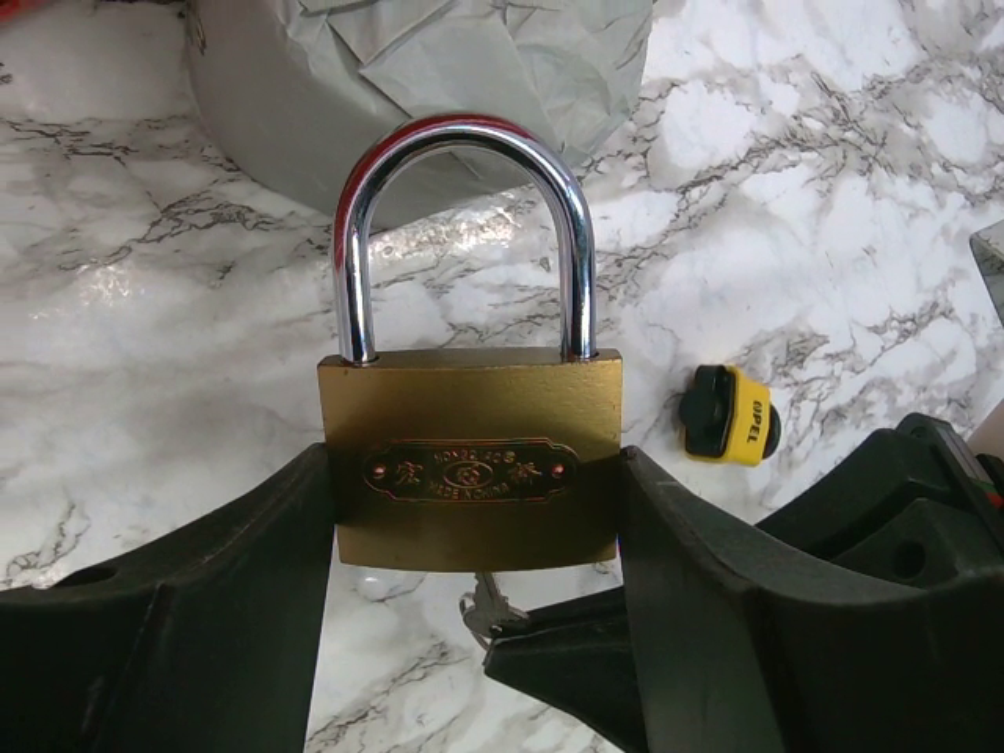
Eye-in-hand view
Of the two, the thin silver key at (487, 611) and the brass padlock at (461, 447), the one nearest the camera is the brass padlock.
The distance between the lens and the shackle at (424, 137) is 12.3cm.
The physical width of the brass padlock at (461, 447) comes out to 5.5cm.
The estimate for the length of the brass padlock at (461, 447) is 9.9cm.
